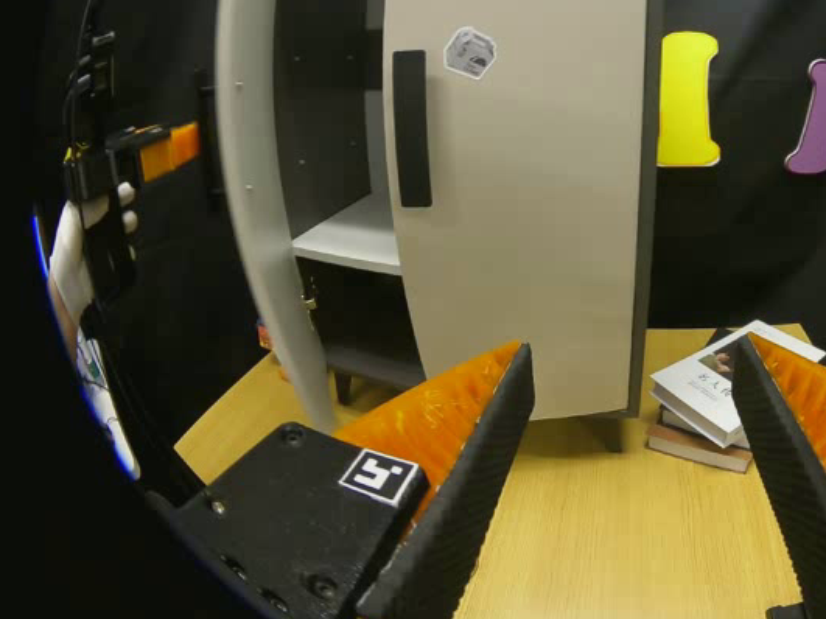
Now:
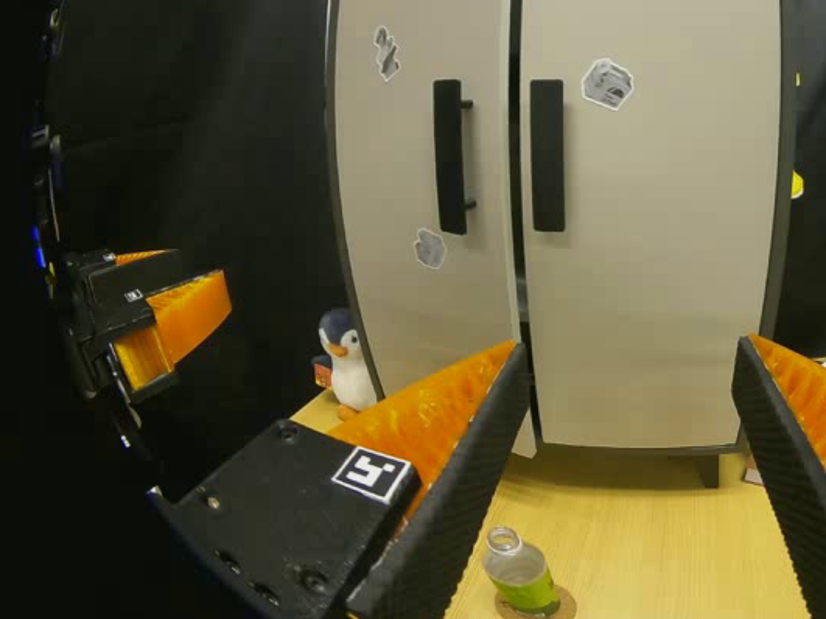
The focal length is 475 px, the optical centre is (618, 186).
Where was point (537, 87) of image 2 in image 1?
[399, 59]
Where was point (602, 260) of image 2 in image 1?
[473, 232]
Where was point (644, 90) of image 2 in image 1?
[507, 59]
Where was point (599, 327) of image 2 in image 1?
[477, 291]
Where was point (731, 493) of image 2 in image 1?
[634, 459]
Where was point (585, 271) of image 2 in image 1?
[457, 242]
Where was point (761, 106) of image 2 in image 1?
[625, 74]
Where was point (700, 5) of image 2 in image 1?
out of view
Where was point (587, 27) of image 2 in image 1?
out of view
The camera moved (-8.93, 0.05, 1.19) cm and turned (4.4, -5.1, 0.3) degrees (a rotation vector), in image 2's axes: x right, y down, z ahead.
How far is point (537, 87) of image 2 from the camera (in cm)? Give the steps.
Same point in image 1: (399, 59)
Lens distortion: too large to triangulate
Depth by eye: about 40.9 cm
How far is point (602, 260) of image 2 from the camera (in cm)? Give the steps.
Same point in image 1: (473, 232)
Lens distortion: too large to triangulate
Depth by eye: about 45.8 cm
